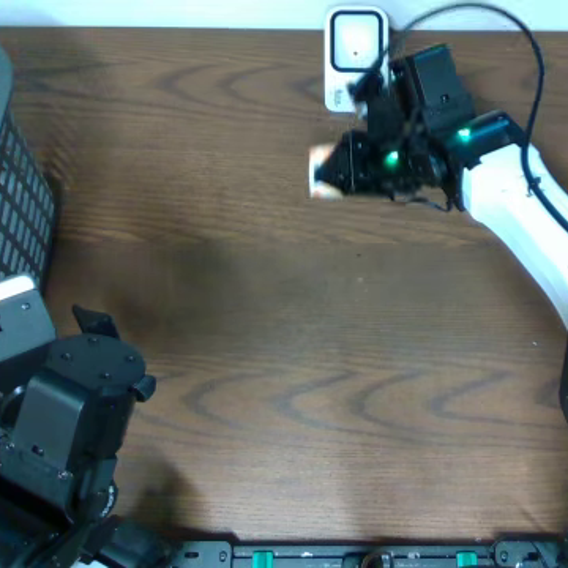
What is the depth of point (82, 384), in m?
0.41
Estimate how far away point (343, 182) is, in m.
0.76
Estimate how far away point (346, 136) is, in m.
0.75
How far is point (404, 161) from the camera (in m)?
0.73
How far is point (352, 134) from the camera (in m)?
0.74
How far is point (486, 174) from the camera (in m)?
0.59
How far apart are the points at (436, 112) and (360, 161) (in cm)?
11.3
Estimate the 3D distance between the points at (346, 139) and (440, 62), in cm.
13.6
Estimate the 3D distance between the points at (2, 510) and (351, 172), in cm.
46.6
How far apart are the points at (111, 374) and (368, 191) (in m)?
0.40
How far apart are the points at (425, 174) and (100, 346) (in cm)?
33.8
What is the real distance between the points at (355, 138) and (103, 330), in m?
0.33
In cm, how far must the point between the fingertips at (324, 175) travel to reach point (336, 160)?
4.1
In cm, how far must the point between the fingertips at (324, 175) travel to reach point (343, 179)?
8.9
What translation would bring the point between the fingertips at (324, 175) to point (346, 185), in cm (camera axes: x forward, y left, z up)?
-9.9, -2.4, -2.5
